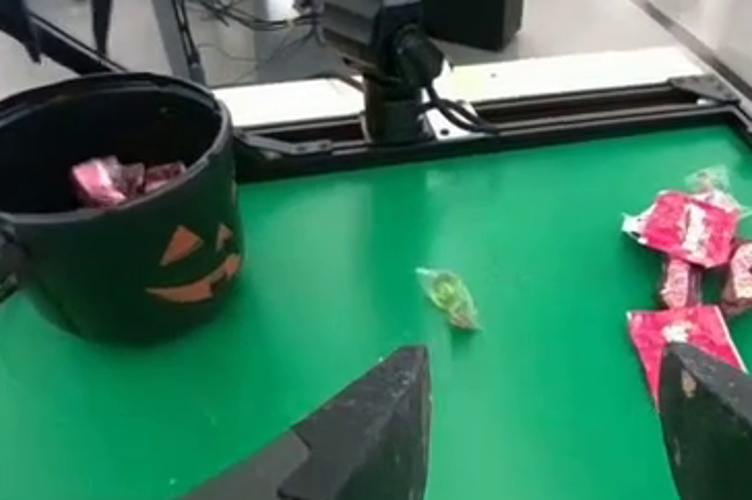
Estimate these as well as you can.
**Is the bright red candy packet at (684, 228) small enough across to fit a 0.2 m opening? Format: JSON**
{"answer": true}

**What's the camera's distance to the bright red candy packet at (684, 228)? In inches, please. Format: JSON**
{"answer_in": 21.4}

